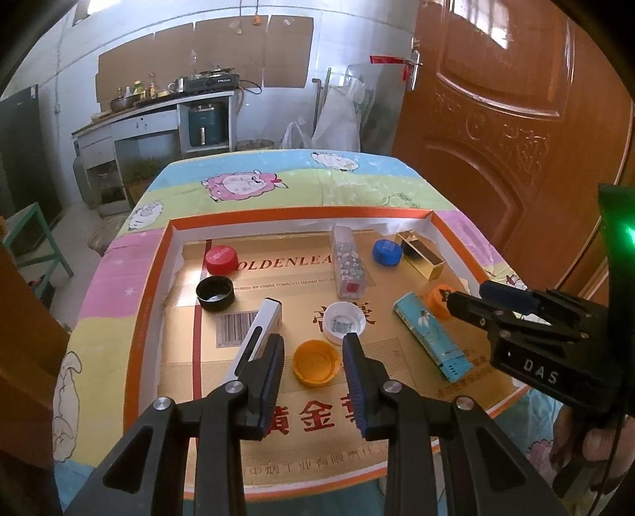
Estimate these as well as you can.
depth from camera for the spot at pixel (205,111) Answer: 1148 millimeters
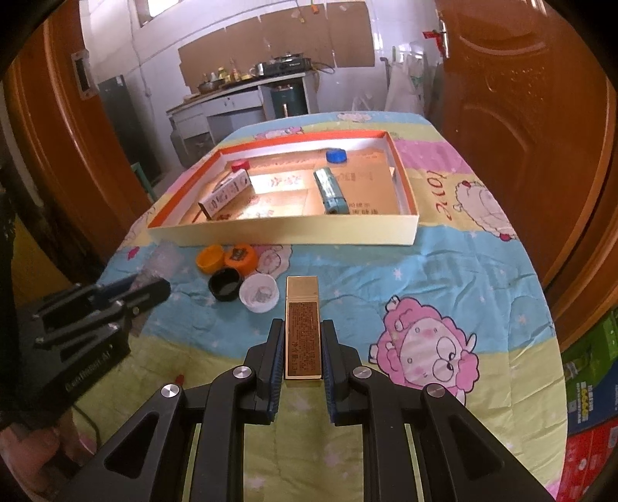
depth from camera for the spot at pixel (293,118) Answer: 571 millimeters
